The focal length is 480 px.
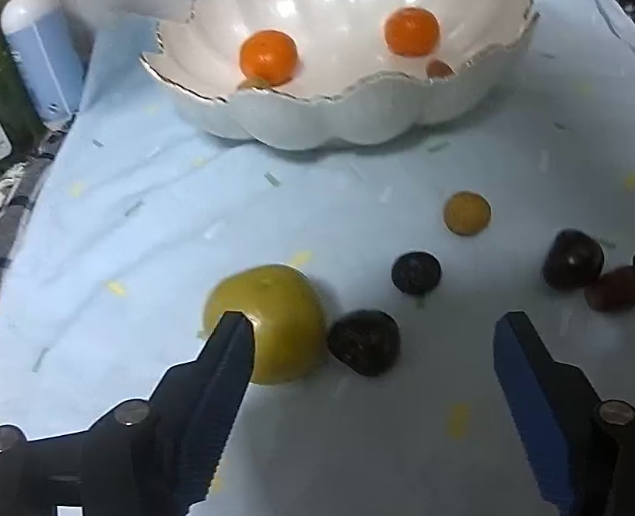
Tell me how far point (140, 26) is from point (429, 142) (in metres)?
0.301

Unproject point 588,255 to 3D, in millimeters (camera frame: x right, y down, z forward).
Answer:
(116, 2, 183)

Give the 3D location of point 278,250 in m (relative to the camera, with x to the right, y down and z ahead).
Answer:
(-0.019, -0.004, 0.242)

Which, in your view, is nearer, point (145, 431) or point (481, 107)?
point (145, 431)

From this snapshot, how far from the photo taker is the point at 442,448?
0.526ft

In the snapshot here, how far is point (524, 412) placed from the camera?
0.293ft

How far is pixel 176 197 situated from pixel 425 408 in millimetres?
191

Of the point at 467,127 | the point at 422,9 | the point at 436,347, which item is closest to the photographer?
the point at 436,347

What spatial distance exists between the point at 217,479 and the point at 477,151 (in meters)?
0.223

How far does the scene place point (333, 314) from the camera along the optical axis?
0.691 ft

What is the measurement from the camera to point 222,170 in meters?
0.293

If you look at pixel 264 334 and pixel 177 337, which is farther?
pixel 177 337

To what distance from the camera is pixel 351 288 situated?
21.8cm

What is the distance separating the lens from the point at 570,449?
2.60 inches

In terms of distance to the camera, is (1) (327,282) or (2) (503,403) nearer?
(2) (503,403)

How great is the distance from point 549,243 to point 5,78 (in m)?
0.425

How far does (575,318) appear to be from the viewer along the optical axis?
0.183m

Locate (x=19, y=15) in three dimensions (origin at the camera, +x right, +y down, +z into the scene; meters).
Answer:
(-0.260, -0.190, 0.308)

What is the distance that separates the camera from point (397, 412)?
0.174m

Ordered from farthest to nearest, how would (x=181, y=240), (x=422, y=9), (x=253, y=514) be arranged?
1. (x=422, y=9)
2. (x=181, y=240)
3. (x=253, y=514)

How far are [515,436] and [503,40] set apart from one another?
0.850 feet

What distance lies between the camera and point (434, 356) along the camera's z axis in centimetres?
18.7

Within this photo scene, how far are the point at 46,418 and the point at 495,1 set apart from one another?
39.9cm
